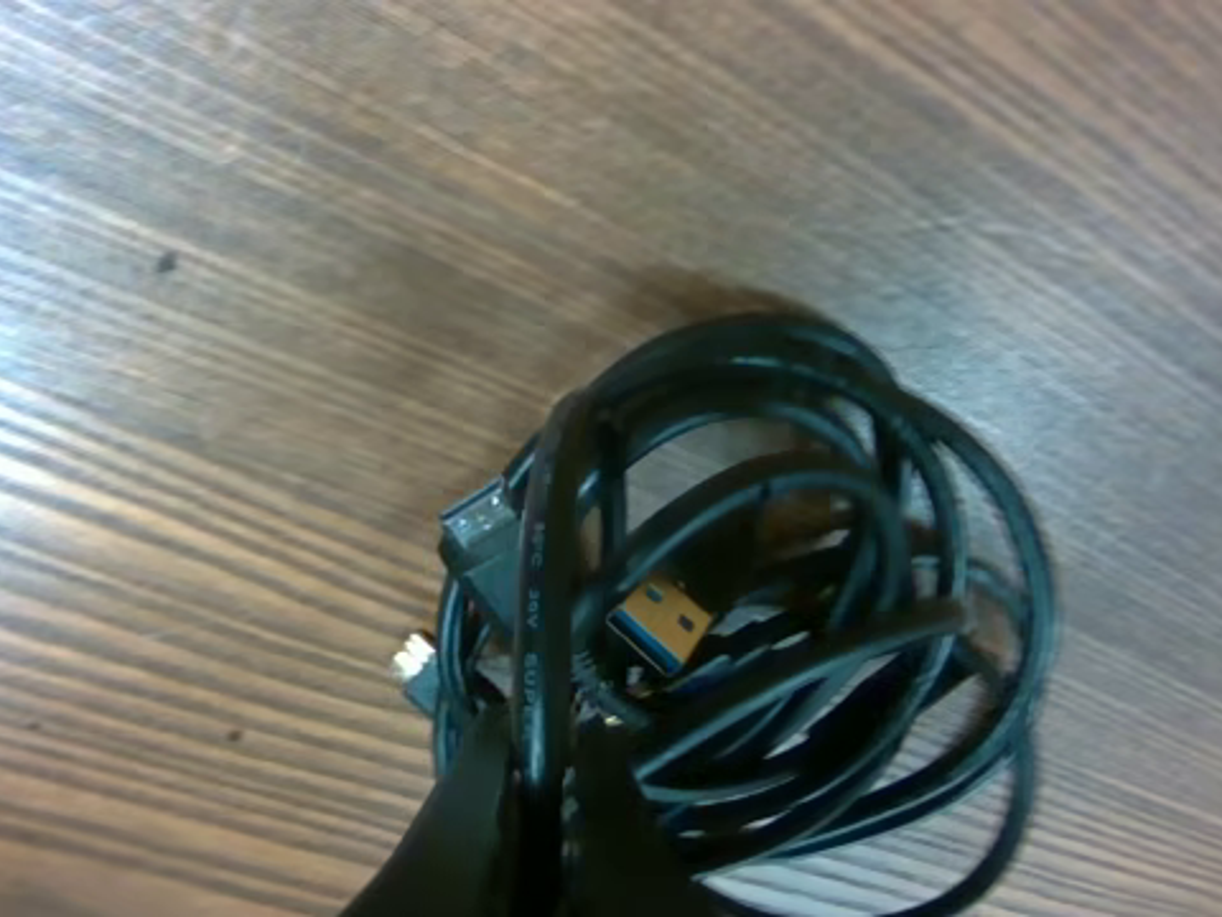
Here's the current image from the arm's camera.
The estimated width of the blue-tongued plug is 1.7 centimeters.
